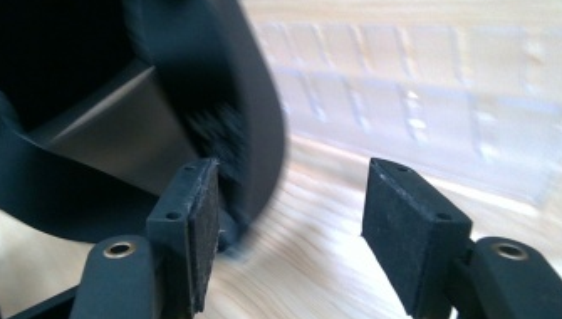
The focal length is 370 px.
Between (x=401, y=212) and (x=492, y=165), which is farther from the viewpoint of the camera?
(x=492, y=165)

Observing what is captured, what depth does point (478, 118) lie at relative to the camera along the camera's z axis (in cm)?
20.1

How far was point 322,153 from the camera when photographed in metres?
0.296

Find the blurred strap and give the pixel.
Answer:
[244, 98]

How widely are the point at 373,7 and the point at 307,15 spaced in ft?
0.300

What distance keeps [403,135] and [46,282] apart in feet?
0.999

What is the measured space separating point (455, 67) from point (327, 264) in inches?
6.80

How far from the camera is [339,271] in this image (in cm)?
21.6

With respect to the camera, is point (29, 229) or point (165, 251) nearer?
point (165, 251)

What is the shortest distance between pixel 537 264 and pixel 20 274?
376 mm

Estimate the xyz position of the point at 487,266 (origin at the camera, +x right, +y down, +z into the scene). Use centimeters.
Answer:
(3.8, 1.9, 6.7)

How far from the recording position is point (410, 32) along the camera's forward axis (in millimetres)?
277

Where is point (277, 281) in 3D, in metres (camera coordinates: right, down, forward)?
(-0.002, 0.076, 0.224)

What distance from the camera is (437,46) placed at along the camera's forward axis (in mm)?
274

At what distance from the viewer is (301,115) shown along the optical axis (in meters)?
0.303

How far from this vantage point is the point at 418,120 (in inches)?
8.99

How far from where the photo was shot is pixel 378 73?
0.316m

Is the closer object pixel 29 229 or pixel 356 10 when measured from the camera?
pixel 29 229
